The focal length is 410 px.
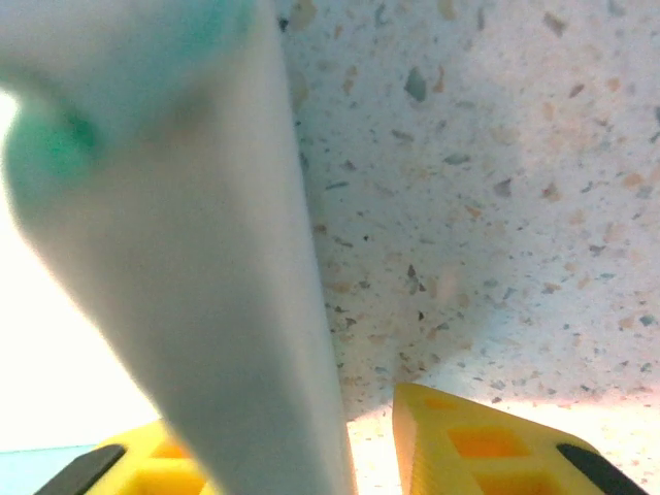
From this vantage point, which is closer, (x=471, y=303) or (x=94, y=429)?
(x=471, y=303)

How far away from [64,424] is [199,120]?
10.8 cm

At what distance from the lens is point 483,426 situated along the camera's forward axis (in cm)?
6.9

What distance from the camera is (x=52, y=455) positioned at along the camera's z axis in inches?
5.15

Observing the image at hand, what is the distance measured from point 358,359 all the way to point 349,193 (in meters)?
0.041

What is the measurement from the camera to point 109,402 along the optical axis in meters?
0.111

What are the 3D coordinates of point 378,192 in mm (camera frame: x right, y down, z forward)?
(8, -10, 65)

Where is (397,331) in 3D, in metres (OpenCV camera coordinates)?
(0.014, 0.016, 0.083)

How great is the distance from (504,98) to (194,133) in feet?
0.166

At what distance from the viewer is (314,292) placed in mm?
79

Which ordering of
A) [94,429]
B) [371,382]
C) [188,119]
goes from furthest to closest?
[94,429] → [371,382] → [188,119]

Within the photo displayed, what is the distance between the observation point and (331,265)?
0.074 meters

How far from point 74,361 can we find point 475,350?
0.317 ft

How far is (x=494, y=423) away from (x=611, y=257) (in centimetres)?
3.5

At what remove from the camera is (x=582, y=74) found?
5.2 centimetres

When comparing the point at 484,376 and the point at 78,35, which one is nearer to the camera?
the point at 78,35

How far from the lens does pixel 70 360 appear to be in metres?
0.100

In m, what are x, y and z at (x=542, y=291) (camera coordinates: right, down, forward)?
(0.039, 0.007, 0.074)

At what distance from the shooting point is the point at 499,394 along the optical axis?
0.305ft

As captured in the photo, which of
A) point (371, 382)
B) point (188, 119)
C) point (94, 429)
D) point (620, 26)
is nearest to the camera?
point (620, 26)

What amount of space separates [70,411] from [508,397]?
4.73 inches

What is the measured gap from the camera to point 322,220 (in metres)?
0.069

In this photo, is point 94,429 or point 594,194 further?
point 94,429
